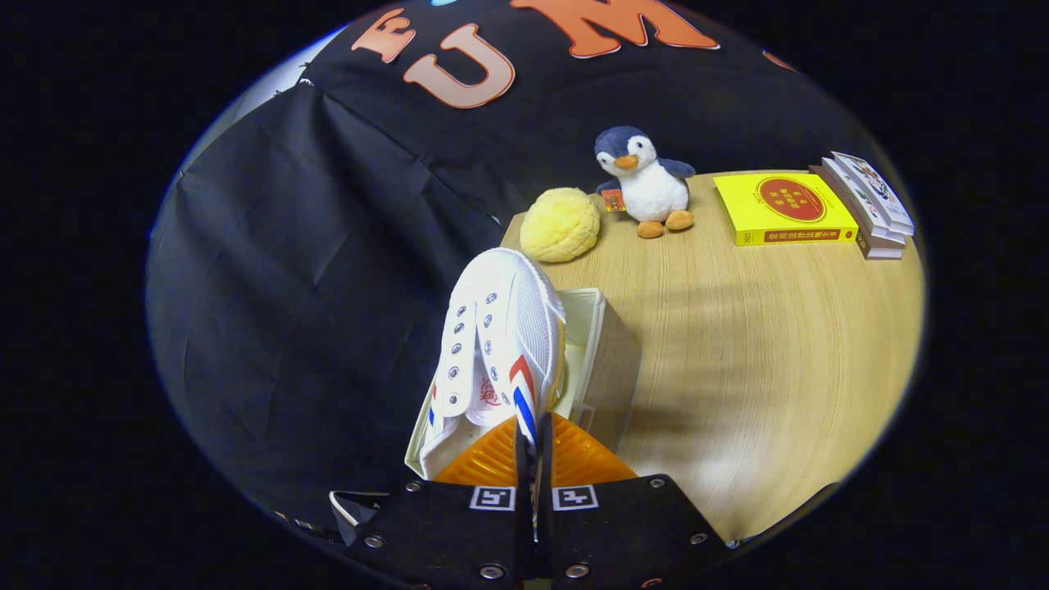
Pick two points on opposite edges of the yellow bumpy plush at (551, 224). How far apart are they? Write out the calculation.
True size ≈ 14.4 cm
Opposite edges: (522, 224), (599, 224)
Size in the image = 599 - 522 = 77 px
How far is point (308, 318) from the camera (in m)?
0.586
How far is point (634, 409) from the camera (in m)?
0.306
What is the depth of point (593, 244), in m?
0.499
